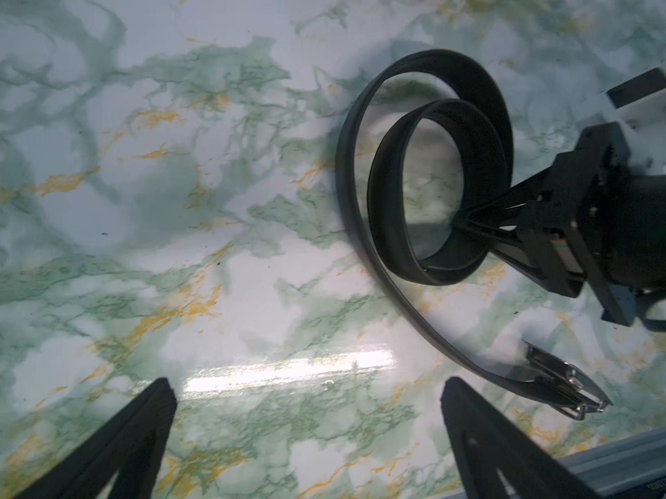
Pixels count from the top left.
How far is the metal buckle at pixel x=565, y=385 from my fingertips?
12.4 inches.
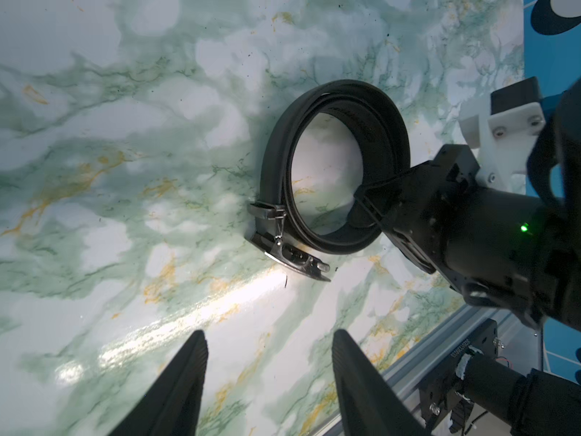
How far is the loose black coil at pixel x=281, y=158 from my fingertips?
4.6 inches.
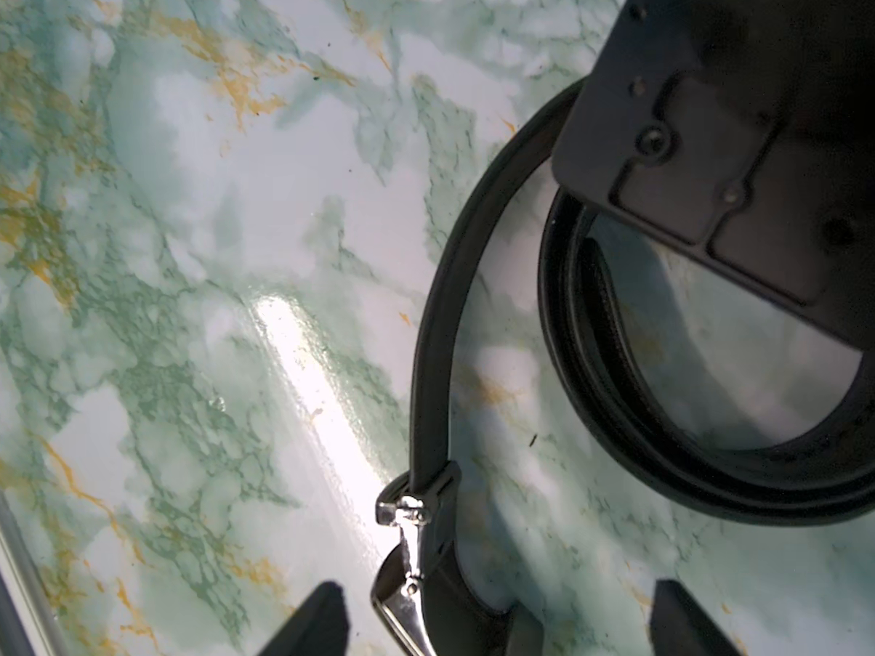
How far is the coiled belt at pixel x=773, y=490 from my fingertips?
3.7 inches.
